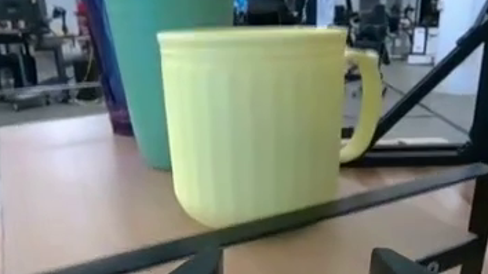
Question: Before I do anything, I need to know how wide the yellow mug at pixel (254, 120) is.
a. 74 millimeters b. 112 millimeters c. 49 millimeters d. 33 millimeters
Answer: a

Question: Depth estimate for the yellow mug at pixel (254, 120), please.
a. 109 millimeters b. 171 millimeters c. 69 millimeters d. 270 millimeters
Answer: b

